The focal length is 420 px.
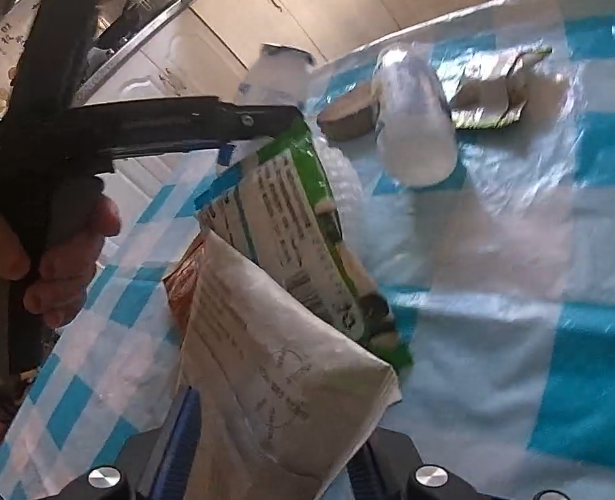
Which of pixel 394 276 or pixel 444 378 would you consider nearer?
pixel 444 378

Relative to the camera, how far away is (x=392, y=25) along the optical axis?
61.44 inches

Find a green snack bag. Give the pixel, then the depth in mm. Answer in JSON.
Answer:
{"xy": [304, 223], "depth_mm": 162}

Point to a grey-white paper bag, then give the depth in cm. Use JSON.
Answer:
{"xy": [277, 386], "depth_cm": 9.6}

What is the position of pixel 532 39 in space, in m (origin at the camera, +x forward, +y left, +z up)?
(0.241, -0.162, 0.153)

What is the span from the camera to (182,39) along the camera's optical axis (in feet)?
5.773

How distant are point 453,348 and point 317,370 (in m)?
0.078

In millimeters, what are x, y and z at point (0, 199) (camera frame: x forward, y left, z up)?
(158, 143, 28)

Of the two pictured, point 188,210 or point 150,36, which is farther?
point 150,36

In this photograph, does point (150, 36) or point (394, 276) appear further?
point (150, 36)

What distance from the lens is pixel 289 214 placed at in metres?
0.167

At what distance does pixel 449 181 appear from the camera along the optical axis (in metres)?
0.206

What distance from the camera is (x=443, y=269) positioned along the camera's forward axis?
6.89 inches

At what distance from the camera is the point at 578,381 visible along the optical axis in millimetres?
108

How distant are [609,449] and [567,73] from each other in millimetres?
211

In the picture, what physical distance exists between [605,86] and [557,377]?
172 mm

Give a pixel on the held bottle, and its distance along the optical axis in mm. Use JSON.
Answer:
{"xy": [277, 69], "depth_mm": 205}

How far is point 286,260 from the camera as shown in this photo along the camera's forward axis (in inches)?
6.48

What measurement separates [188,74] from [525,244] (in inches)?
75.63

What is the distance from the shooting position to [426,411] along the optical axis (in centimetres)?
13.5
